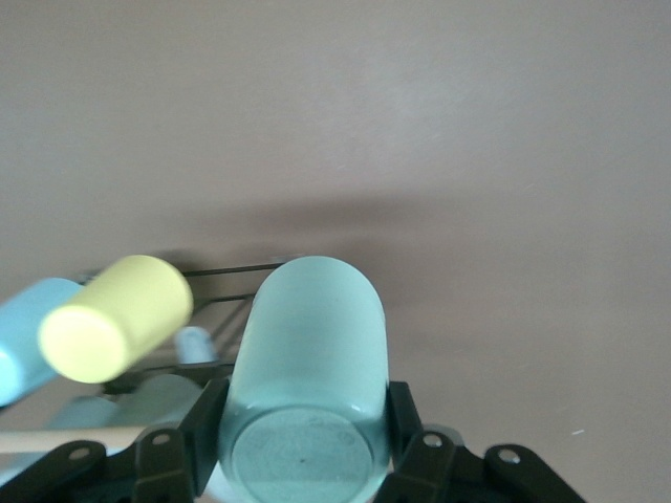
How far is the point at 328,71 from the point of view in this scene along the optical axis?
14.07 inches

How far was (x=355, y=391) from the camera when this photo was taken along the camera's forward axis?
133 mm

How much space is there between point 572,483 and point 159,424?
489 millimetres

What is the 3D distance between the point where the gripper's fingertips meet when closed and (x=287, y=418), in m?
0.04

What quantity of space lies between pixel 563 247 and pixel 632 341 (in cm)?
12.3

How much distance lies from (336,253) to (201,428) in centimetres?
28.1

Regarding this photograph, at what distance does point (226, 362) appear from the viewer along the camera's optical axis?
1.301 feet

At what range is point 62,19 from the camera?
0.36 meters

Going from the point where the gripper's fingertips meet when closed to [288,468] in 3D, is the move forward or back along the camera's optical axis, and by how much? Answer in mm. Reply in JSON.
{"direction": "back", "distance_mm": 34}

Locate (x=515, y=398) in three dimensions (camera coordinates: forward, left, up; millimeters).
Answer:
(422, -185, -153)

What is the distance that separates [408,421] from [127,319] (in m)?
0.22

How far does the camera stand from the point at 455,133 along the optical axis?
0.36 meters

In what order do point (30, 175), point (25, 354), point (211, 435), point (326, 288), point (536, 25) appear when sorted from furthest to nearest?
point (30, 175)
point (536, 25)
point (25, 354)
point (326, 288)
point (211, 435)

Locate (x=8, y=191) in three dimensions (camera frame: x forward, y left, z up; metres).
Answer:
(0.404, 0.331, 0.062)

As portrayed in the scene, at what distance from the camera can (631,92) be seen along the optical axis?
1.132 ft

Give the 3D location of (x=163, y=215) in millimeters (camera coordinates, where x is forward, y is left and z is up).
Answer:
(399, 173, 37)

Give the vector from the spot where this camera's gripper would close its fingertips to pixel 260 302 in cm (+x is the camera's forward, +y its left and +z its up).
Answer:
(2.9, 2.6, 3.6)

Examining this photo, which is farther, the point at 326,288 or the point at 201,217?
the point at 201,217

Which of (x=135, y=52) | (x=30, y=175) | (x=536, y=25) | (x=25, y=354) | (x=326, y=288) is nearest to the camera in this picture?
(x=326, y=288)

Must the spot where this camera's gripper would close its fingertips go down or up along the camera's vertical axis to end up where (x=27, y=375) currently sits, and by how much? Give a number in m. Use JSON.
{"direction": "down", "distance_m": 0.022}

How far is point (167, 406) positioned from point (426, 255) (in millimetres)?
259

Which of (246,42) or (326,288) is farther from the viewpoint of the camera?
(246,42)

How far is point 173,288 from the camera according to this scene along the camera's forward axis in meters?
0.31

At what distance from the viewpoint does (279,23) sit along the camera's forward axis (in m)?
0.35

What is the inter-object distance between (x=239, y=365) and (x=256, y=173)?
10.28 inches

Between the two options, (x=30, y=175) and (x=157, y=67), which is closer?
(x=157, y=67)

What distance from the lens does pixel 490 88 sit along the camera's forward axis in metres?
0.35
